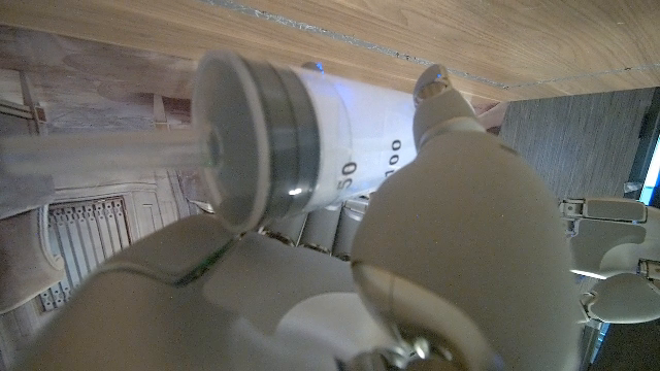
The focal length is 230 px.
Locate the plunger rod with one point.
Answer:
(94, 155)

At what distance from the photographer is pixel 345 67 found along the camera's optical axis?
0.480 m

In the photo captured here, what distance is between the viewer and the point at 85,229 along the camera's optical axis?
0.444 m

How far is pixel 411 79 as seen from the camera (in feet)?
1.787

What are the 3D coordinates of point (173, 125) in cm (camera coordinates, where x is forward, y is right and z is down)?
(44.2, -30.7, -12.1)

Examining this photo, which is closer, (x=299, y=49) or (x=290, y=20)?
(x=290, y=20)

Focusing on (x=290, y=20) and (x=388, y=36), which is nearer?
(x=290, y=20)

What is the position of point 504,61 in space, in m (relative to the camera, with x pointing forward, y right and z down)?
(0.408, 0.302, -0.217)

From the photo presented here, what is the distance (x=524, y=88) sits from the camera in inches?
22.96

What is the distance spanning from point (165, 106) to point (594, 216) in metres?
0.671

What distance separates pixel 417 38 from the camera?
0.332 metres

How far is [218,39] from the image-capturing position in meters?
0.364

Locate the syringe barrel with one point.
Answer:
(310,124)

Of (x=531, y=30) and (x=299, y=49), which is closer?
(x=531, y=30)

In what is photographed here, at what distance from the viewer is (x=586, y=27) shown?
28.4 centimetres

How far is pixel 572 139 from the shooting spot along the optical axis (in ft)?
4.926

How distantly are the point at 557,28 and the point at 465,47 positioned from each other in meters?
0.103

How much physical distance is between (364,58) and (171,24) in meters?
0.298

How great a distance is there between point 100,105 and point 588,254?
30.16 inches
